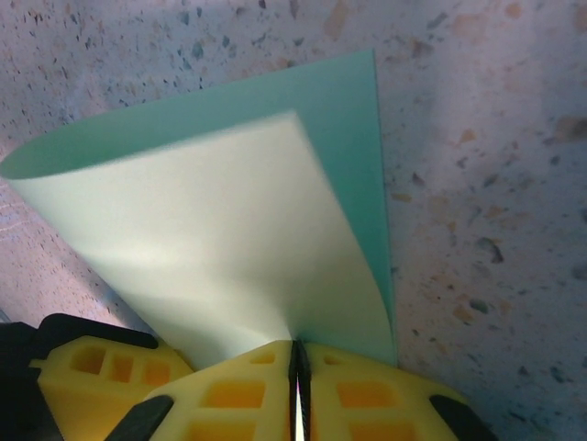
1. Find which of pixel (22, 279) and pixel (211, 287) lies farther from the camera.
pixel (22, 279)
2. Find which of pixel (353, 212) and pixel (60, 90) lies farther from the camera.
pixel (60, 90)
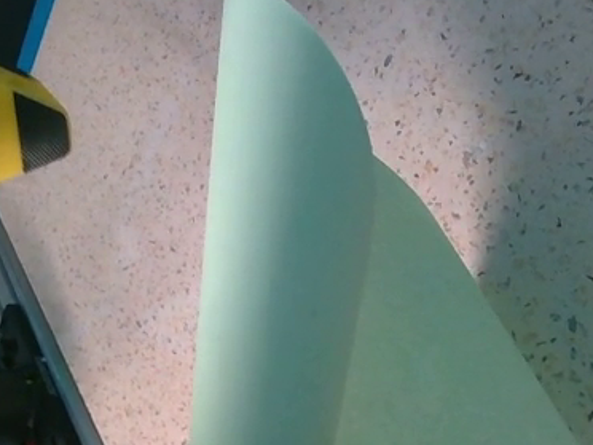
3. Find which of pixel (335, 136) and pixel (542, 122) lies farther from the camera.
pixel (542, 122)
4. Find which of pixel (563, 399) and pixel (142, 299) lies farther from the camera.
pixel (142, 299)
